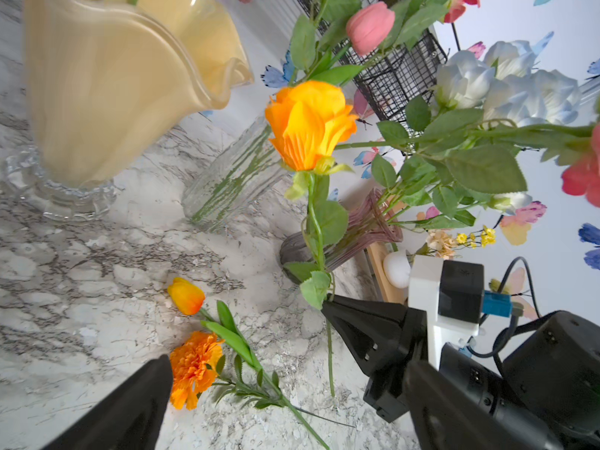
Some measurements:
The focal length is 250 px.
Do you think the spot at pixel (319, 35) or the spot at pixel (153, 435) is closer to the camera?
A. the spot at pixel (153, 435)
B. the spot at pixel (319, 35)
A.
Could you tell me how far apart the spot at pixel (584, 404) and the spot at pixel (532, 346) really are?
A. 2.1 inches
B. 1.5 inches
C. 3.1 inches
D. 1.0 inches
B.
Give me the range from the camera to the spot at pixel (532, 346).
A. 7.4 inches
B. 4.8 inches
A.
